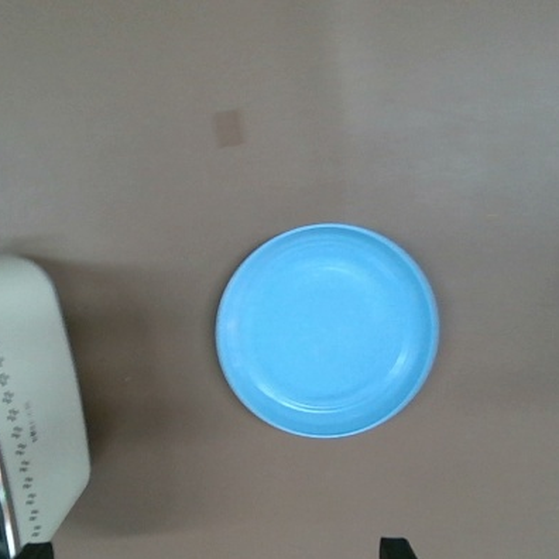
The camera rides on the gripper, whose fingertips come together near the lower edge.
> In the end effector frame, what up/down move lines me up with the round blue plate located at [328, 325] in cm? Roughly is fine.
up 5 centimetres
> Does the round blue plate lie on the left-hand or right-hand side of the gripper?
right
> If the hand keeps moving straight where it points, how far until the fingertips are level with the round blue plate in cm? Roughly is fine.
35 centimetres
